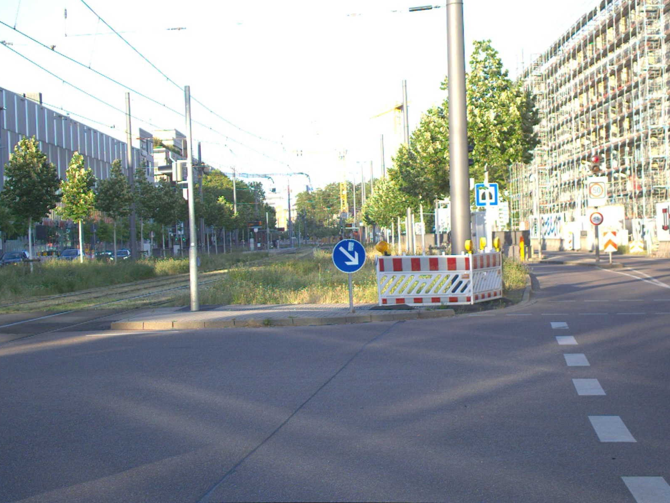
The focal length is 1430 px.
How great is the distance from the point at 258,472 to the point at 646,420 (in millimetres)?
3773

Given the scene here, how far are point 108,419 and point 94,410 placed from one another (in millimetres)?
655

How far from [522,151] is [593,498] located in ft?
80.1

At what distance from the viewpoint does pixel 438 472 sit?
917cm

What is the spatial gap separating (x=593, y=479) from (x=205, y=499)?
2.38 metres

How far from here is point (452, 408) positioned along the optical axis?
12.6 metres

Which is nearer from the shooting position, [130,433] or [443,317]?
[130,433]

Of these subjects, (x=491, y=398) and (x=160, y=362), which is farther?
(x=160, y=362)

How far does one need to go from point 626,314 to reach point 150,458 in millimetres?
17014

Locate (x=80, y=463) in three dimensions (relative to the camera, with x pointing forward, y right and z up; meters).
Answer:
(9.79, -1.74, -1.44)

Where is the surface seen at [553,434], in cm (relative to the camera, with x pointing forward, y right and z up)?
(1091, 166, -138)

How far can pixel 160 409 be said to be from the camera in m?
12.8

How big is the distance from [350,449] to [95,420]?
8.80 ft

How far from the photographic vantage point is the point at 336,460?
380 inches

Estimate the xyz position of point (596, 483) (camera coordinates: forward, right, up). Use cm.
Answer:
(877, 159, -140)

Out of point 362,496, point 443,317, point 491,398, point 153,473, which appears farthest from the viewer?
point 443,317

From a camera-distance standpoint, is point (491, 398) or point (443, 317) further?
point (443, 317)

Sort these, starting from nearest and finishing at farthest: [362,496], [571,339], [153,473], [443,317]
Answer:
[362,496] < [153,473] < [571,339] < [443,317]

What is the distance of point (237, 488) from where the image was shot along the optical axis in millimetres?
8717

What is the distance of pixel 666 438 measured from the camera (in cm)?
1060

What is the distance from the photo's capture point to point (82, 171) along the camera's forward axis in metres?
63.3

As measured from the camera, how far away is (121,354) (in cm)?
1896

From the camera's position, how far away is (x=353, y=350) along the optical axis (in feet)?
62.2
